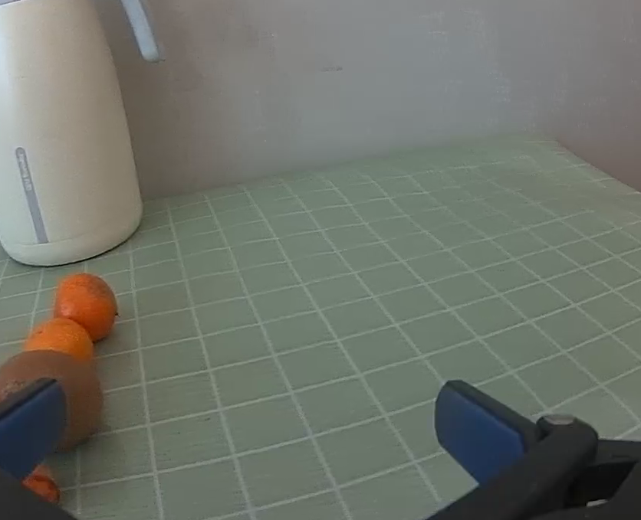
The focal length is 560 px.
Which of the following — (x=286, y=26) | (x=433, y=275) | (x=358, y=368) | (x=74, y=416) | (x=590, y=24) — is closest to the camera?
(x=74, y=416)

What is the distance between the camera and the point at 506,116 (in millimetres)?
635

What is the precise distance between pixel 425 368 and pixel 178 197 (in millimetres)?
324

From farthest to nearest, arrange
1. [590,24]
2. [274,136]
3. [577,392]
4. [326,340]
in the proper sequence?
1. [590,24]
2. [274,136]
3. [326,340]
4. [577,392]

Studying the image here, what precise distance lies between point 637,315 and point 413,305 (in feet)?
0.473

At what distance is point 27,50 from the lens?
34.8cm

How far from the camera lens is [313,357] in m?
0.310

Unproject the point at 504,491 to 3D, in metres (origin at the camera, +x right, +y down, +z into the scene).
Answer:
(0.026, 0.031, 0.070)

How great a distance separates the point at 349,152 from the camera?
23.30 inches

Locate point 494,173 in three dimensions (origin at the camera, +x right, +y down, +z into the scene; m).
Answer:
(0.171, -0.083, 0.537)

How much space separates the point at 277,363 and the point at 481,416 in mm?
205

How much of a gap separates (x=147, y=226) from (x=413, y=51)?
1.074 ft

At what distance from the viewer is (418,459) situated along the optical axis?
0.787 ft

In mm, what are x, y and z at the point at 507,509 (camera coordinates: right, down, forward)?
(25, 32, 66)

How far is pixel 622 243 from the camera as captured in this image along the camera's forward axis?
0.397 meters

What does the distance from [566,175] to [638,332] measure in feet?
0.860

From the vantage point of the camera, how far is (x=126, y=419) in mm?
269

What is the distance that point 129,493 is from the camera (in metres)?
0.226

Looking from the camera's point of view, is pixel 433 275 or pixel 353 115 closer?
pixel 433 275

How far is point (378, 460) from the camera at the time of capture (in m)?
0.241

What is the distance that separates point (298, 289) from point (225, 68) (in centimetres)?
25.9

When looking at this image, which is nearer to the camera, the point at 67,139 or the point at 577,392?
the point at 577,392

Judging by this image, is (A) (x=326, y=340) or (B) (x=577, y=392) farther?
(A) (x=326, y=340)
